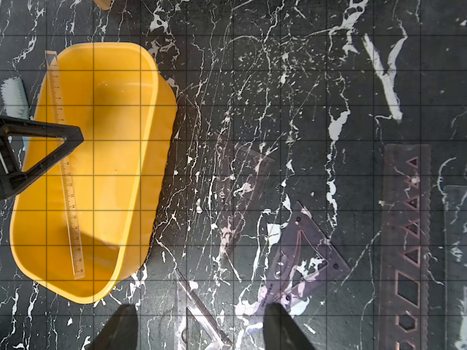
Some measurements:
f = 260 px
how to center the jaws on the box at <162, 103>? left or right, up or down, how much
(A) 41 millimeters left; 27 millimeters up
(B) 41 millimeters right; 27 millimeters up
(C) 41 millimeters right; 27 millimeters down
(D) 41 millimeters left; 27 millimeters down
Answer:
A
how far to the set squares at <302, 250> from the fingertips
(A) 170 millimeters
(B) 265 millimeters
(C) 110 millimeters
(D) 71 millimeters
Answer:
A
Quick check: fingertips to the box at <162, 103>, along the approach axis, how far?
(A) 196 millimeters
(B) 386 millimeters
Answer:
A
